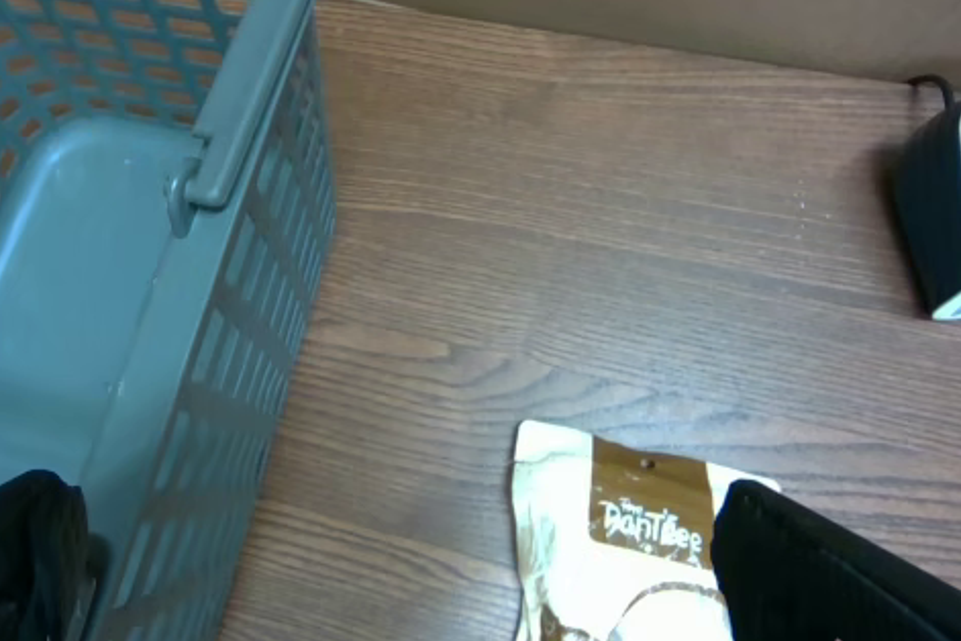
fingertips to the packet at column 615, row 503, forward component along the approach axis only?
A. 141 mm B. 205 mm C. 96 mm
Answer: B
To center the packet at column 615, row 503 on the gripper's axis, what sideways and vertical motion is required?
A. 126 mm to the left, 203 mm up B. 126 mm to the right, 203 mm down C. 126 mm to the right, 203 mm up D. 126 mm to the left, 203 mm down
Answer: B
